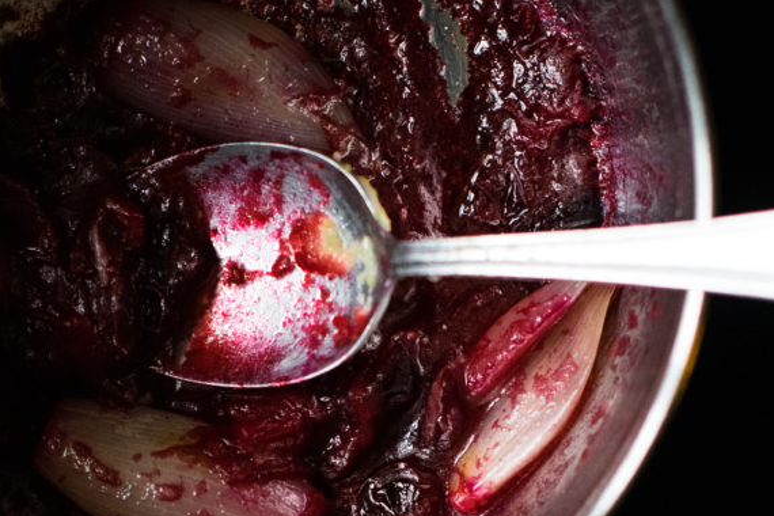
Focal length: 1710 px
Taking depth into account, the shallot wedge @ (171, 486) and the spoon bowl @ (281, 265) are 4.3 cm apart.
